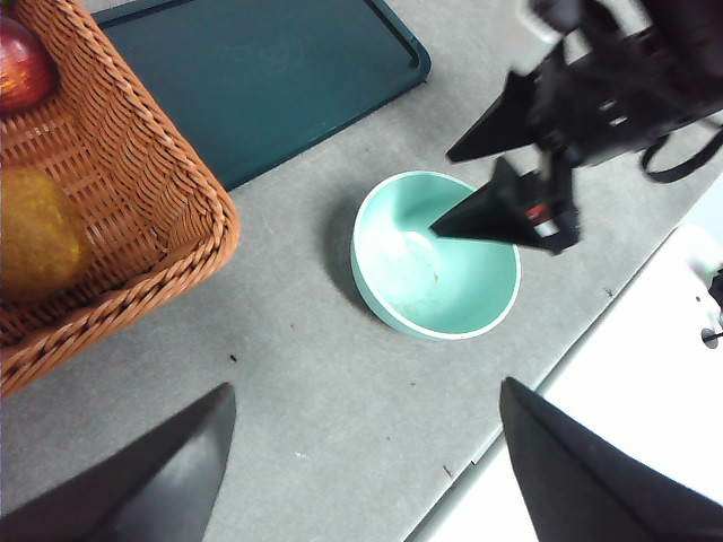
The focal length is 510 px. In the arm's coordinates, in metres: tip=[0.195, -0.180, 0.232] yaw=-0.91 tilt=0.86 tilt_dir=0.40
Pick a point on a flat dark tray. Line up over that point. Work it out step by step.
Flat dark tray: at (261, 79)
Spot straight below the gripper: (272, 476)
Offset right in the image ≈ -0.034 m
Offset up in the image ≈ 0.286 m
Image right, in the arm's axes = (cos(yaw), sin(yaw)) = (cos(-0.91), sin(-0.91)) = (0.614, -0.790)
Image up, in the arm's axes = (-sin(yaw), cos(yaw)) = (0.790, 0.614)
Move = offset right × image right + offset up × image up = -0.034 × (0.614, -0.790) + 0.286 × (0.790, 0.614) = (0.205, 0.202) m
Target = tip + move = (0.195, -0.180) + (0.205, 0.202) = (0.400, 0.022) m
Distance to move = √(0.205² + 0.202²) = 0.288 m
Lined up before the move (within 0.02 m)? 0.288 ≥ 0.02, so no
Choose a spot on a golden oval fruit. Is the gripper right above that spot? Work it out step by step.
Golden oval fruit: at (34, 242)
Spot straight below the gripper: (272, 476)
Offset right in the image ≈ -0.135 m
Offset up in the image ≈ 0.103 m
Image right, in the arm's axes = (cos(yaw), sin(yaw)) = (cos(-0.91), sin(-0.91)) = (0.614, -0.790)
Image up, in the arm's axes = (-sin(yaw), cos(yaw)) = (0.790, 0.614)
Move = offset right × image right + offset up × image up = -0.135 × (0.614, -0.790) + 0.103 × (0.790, 0.614) = (-0.002, 0.170) m
Target = tip + move = (0.195, -0.180) + (-0.002, 0.170) = (0.193, -0.010) m
Distance to move = √((-0.002)² + 0.170²) = 0.170 m
Lined up (within 0.02 m)? 0.170 ≥ 0.02, so no
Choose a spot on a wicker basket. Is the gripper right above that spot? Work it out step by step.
Wicker basket: at (125, 203)
Spot straight below the gripper: (272, 476)
Offset right in the image ≈ -0.107 m
Offset up in the image ≈ 0.157 m
Image right, in the arm's axes = (cos(yaw), sin(yaw)) = (cos(-0.91), sin(-0.91)) = (0.614, -0.790)
Image up, in the arm's axes = (-sin(yaw), cos(yaw)) = (0.790, 0.614)
Move = offset right × image right + offset up × image up = -0.107 × (0.614, -0.790) + 0.157 × (0.790, 0.614) = (0.058, 0.181) m
Target = tip + move = (0.195, -0.180) + (0.058, 0.181) = (0.253, 0.001) m
Distance to move = √(0.058² + 0.181²) = 0.190 m
Lined up (within 0.02 m)? 0.190 ≥ 0.02, so no
